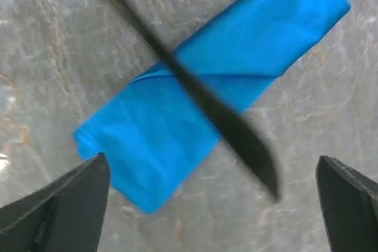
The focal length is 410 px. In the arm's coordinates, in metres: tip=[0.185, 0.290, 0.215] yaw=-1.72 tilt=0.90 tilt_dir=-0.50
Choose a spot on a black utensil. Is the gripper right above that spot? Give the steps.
Black utensil: pixel (200, 96)
Where the gripper would land: (119, 133)
Error right in the image ≈ 0.001 m
Error up in the image ≈ 0.026 m
Image right, in the arm's axes = (cos(yaw), sin(yaw)) = (cos(-1.72), sin(-1.72)) = (-0.149, -0.989)
Image up, in the arm's axes = (-sin(yaw), cos(yaw)) = (0.989, -0.149)
Move = error right × image right + error up × image up = 0.001 × (-0.149, -0.989) + 0.026 × (0.989, -0.149) = (0.026, -0.005) m
New position = tip + move = (0.185, 0.290) + (0.026, -0.005) = (0.211, 0.285) m
Distance to move = √(0.026² + (-0.005)²) = 0.026 m
Lined up (within 0.02 m)? 0.026 ≥ 0.02, so no
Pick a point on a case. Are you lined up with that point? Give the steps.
Case: pixel (229, 75)
Where the gripper would land: (119, 133)
Error right in the image ≈ 0.094 m
Error up in the image ≈ 0.046 m
Image right, in the arm's axes = (cos(yaw), sin(yaw)) = (cos(-1.72), sin(-1.72)) = (-0.149, -0.989)
Image up, in the arm's axes = (-sin(yaw), cos(yaw)) = (0.989, -0.149)
Move = error right × image right + error up × image up = 0.094 × (-0.149, -0.989) + 0.046 × (0.989, -0.149) = (0.031, -0.100) m
New position = tip + move = (0.185, 0.290) + (0.031, -0.100) = (0.216, 0.190) m
Distance to move = √(0.031² + (-0.100)²) = 0.105 m
Lined up (within 0.02 m)? 0.105 ≥ 0.02, so no
